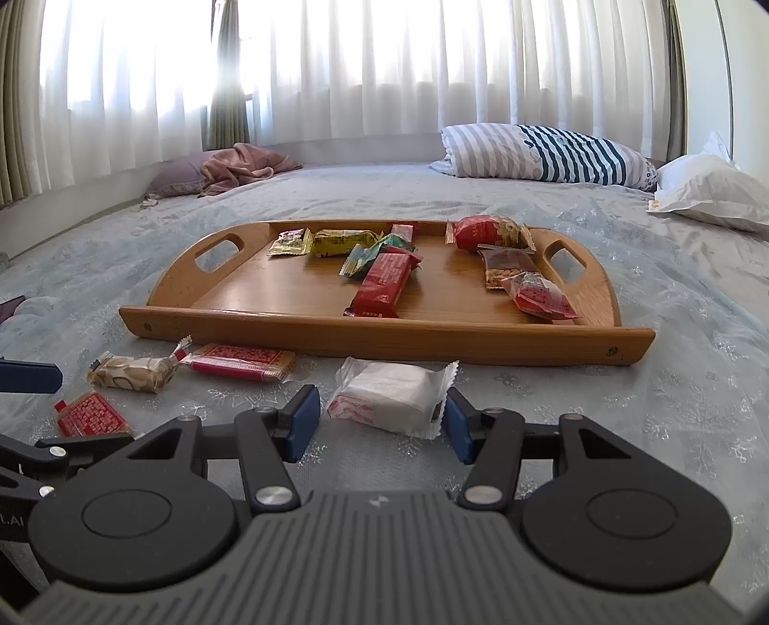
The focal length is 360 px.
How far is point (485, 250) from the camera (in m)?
0.316
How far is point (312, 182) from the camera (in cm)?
104.2
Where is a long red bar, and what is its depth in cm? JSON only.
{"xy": [382, 284], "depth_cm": 24.4}
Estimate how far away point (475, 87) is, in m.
1.403
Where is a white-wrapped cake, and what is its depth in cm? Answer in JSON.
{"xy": [392, 399], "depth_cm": 13.4}
